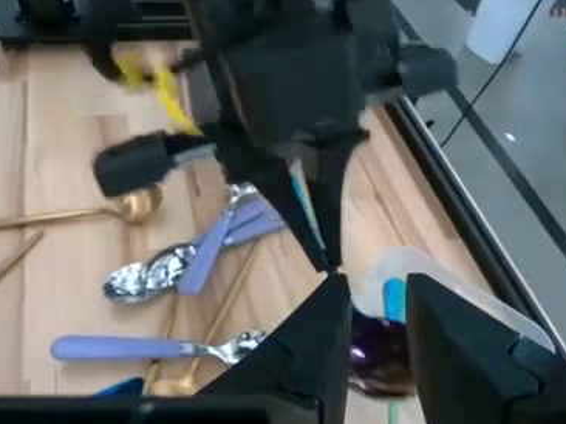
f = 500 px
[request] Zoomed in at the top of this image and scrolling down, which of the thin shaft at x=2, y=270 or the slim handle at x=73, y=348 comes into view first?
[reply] the thin shaft
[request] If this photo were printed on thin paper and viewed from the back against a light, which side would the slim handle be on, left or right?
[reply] right
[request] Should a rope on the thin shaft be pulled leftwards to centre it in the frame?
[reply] no
